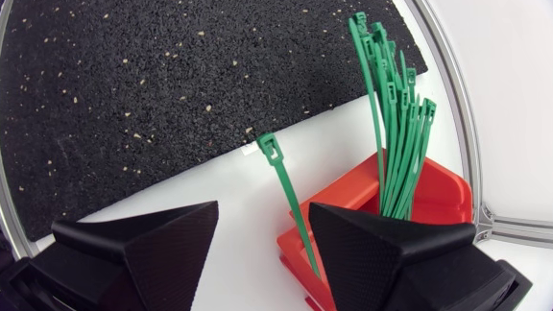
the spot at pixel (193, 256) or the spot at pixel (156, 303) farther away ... the spot at pixel (193, 256)
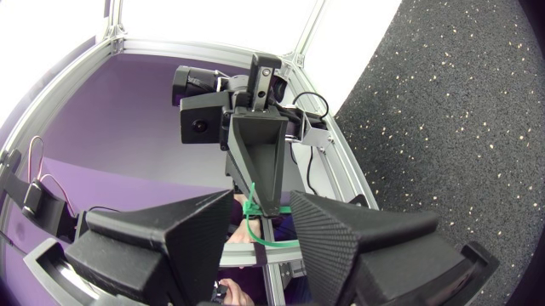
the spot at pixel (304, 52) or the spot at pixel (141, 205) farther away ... the spot at pixel (141, 205)
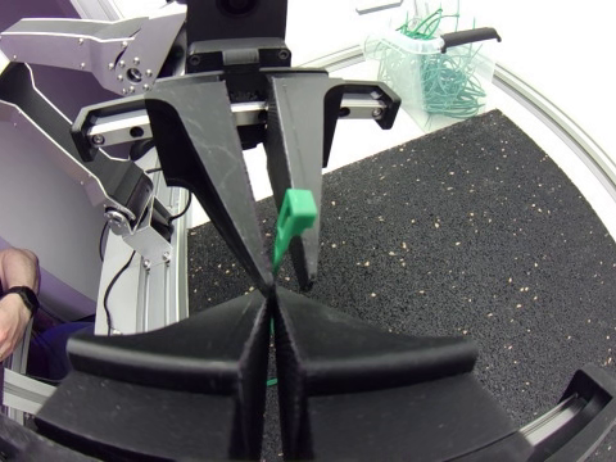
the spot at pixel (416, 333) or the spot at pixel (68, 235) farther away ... the spot at pixel (68, 235)
